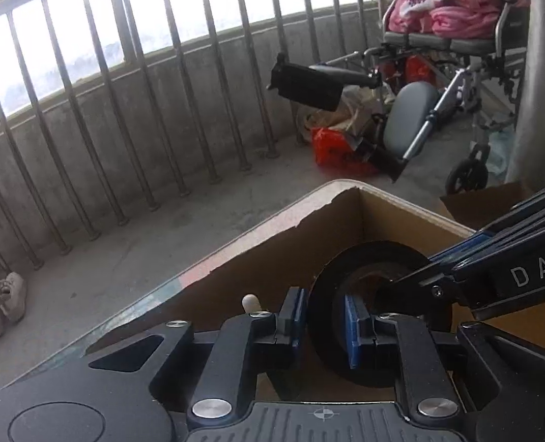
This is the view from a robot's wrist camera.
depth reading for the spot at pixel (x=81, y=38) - 114 cm.
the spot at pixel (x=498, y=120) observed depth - 109 cm.
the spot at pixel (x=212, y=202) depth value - 147 cm.
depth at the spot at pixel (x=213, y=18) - 133 cm.
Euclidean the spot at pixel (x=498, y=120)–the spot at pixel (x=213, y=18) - 112 cm.
